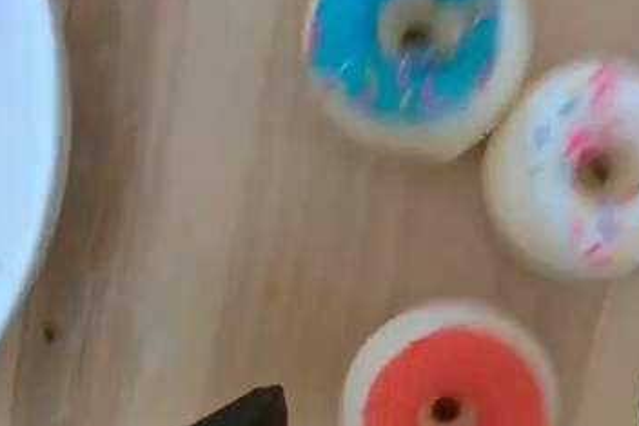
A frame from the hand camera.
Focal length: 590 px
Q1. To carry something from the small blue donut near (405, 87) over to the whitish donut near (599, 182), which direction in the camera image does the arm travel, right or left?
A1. right

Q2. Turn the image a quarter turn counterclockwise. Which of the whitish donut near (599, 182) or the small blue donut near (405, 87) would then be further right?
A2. the whitish donut

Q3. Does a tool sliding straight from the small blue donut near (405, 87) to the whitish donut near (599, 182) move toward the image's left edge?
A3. no

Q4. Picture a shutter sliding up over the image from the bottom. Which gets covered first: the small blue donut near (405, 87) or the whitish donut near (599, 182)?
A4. the whitish donut

